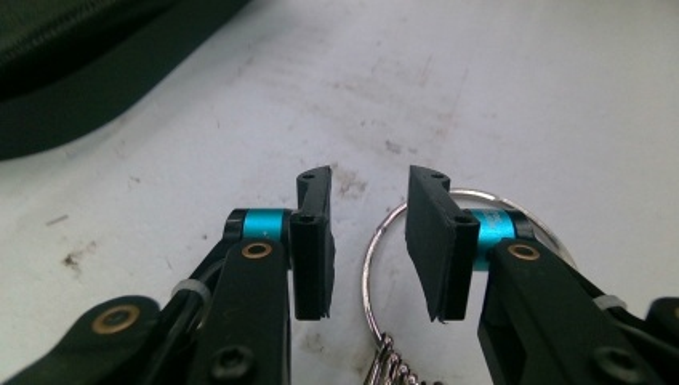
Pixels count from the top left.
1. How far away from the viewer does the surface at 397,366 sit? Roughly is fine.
Maybe 5 in.
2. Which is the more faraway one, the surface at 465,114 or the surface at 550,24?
The surface at 550,24 sits farther back.
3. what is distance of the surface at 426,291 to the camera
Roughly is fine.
About 4 in.
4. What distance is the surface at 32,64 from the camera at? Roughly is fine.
The surface at 32,64 sits about 6 in away.
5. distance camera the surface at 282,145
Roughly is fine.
About 7 in from the camera.
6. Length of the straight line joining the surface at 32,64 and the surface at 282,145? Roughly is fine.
They're about 4 in apart.
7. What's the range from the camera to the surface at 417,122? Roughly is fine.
Its depth is about 7 in.
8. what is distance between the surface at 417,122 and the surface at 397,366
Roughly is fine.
Estimated: 5 in.
